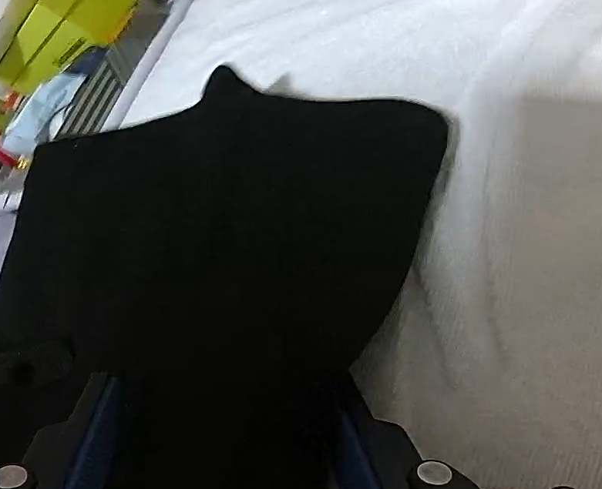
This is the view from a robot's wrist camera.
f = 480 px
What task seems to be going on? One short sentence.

The gripper seems to be handling a dark, fabric-like item on a flat surface.

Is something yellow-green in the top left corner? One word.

Yes

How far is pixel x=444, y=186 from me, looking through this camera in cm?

13.0 cm

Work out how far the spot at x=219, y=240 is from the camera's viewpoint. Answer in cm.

15.8 cm

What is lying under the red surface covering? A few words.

The covering is white, not red.

